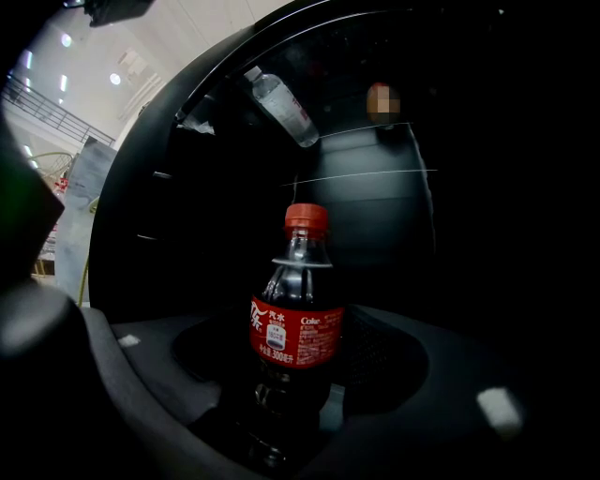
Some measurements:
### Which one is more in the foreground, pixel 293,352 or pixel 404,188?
Pixel 293,352.

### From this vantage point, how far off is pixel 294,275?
0.072 m.

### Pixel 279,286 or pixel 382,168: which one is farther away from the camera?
Pixel 382,168.

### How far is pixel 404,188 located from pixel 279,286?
0.272 m.

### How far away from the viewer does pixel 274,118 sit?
0.259 m.

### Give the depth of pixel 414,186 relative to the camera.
0.206 m.

